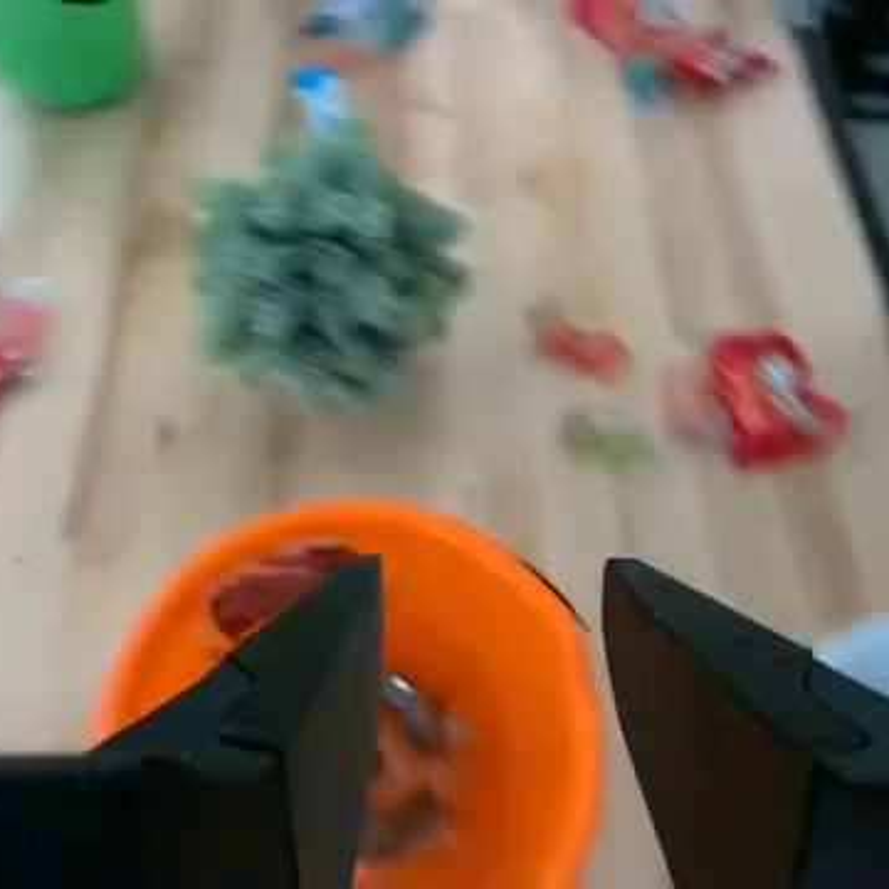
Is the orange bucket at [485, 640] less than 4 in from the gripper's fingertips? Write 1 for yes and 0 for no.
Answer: 0
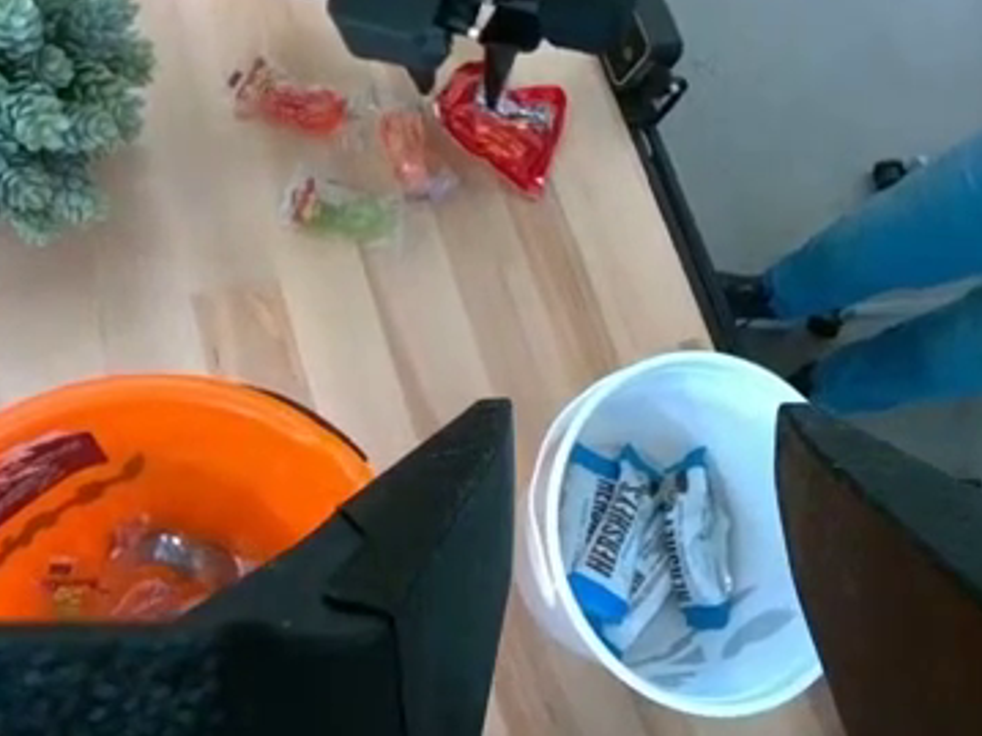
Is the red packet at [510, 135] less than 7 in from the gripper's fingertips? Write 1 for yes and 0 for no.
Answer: 0
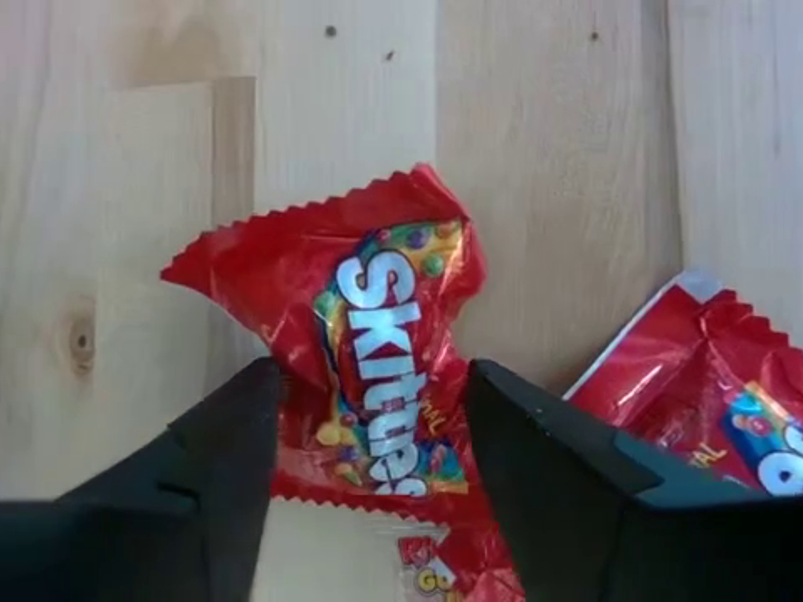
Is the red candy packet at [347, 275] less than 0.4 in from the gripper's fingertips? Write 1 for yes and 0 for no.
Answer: 0
